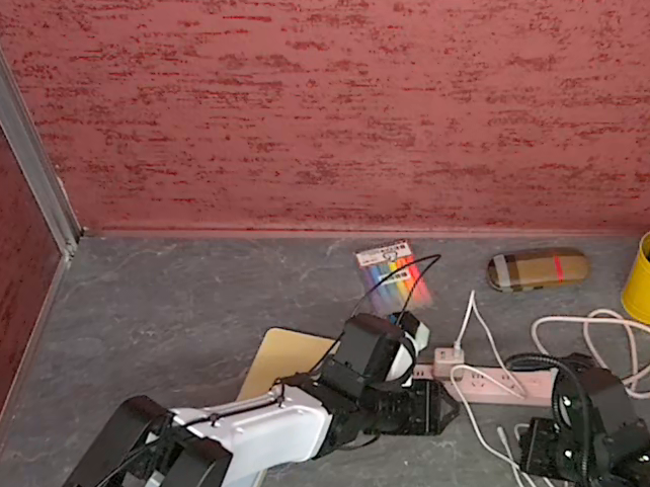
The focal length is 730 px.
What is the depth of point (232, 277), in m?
1.182
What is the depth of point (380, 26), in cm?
96.8
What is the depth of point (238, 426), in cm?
58.1
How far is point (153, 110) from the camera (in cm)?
107.5
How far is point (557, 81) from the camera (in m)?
1.029
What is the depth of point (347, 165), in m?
1.151
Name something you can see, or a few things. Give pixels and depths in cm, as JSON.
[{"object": "plaid brown glasses case", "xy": [506, 271], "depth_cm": 114.4}]
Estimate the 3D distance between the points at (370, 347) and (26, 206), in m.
0.703
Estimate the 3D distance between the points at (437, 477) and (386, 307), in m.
0.289
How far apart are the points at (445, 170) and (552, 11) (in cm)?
29.4
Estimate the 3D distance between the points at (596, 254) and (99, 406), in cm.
80.7
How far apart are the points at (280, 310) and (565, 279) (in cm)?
44.7
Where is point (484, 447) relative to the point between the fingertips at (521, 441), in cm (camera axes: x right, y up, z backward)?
-4.1, -1.6, -5.0
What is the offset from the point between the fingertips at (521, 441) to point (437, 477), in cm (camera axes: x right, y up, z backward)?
-10.6, -5.1, -2.6
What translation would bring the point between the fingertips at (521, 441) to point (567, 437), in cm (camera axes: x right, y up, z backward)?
2.9, 2.7, 12.0
